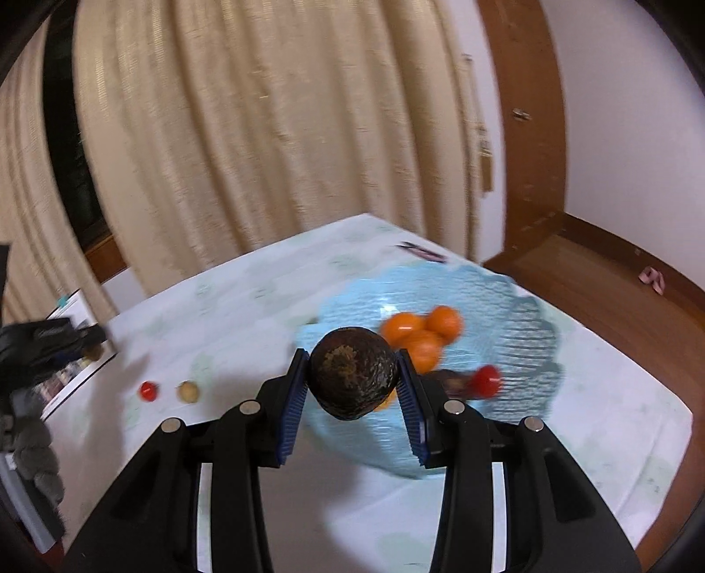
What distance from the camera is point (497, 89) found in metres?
0.914

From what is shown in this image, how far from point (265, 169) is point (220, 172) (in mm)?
157

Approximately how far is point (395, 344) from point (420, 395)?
16.0cm

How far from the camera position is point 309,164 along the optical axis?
737 mm

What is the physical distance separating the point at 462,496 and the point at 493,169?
1428mm

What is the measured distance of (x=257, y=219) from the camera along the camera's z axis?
745 mm

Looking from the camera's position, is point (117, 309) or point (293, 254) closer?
point (293, 254)

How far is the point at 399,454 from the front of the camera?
0.162 meters

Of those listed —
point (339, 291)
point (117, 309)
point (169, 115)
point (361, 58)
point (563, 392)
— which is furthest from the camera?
point (117, 309)

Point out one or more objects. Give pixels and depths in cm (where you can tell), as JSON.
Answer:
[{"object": "dark rough-skinned avocado", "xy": [352, 375], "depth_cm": 10.2}, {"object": "red tomato", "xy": [148, 390], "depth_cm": 25.3}, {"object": "light blue lattice basket", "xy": [520, 318], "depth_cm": 21.0}, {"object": "tan fruit", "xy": [188, 391], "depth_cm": 24.5}, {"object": "wooden floor", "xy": [595, 282]}]

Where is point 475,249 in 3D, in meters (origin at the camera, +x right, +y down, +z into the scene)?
(0.511, -0.161, 1.011)

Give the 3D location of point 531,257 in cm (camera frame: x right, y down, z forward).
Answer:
(128.1, -22.7, 159.3)

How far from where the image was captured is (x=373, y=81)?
0.634m

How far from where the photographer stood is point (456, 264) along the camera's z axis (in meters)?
0.370

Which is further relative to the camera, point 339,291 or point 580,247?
point 580,247

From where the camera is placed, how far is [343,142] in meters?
0.727

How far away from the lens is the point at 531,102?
103.8cm

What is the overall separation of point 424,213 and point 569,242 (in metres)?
1.676
